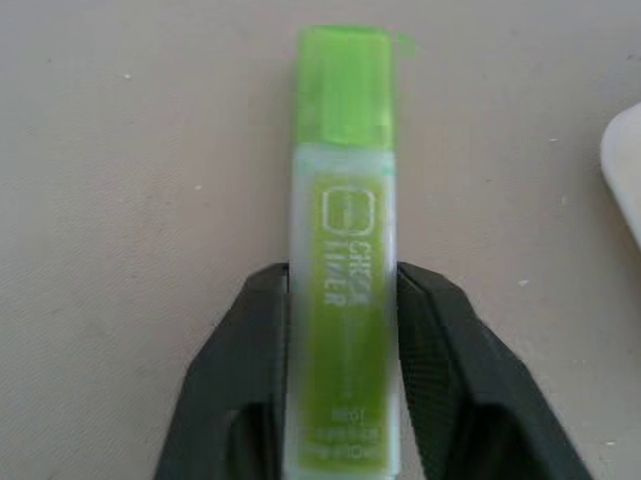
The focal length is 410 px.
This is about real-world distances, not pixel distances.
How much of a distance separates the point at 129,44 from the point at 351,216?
83 mm

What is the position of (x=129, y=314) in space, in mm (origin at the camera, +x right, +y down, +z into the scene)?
(-47, 18, 100)

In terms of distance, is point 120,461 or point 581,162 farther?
point 581,162

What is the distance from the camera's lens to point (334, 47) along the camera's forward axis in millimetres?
106

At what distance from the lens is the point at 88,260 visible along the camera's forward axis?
0.102 meters

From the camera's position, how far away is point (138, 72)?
0.114m

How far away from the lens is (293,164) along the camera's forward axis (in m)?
0.096

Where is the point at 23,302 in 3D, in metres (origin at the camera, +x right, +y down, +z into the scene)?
(-0.073, 0.015, 0.099)

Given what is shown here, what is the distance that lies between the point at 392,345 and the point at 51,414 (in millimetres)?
80

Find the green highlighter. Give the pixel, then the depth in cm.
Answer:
[346, 232], 9.3 cm

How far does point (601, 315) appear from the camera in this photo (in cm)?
10.5

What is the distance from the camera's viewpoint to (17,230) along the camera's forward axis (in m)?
0.102

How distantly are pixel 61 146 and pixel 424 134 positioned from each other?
9.6 centimetres

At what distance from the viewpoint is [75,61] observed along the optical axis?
11.4 centimetres

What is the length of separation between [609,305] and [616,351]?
0.011 metres

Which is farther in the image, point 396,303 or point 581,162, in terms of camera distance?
point 581,162

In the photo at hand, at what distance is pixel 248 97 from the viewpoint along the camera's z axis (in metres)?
0.111
